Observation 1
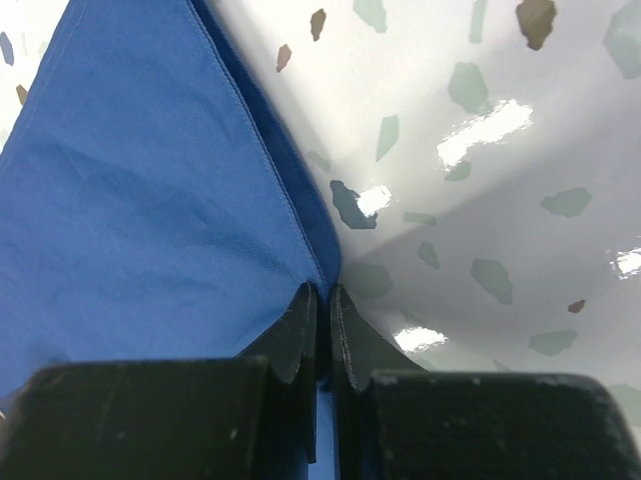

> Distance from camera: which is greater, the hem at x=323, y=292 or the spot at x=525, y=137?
the hem at x=323, y=292
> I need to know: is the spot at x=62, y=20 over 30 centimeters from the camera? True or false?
false
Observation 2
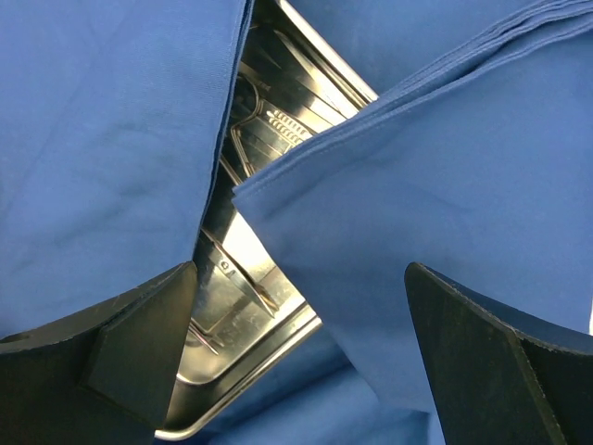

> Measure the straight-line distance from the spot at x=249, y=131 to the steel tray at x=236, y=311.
12.0 centimeters
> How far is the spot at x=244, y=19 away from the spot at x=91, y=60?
13.2 centimeters
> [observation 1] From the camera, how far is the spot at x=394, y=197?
13.0 centimeters
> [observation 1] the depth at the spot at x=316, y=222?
14.2 centimeters
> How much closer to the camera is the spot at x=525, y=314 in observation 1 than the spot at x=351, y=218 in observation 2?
3.8 centimeters
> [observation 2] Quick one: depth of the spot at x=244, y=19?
15.4 centimeters
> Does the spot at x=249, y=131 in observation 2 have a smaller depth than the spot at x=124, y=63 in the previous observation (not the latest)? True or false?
false
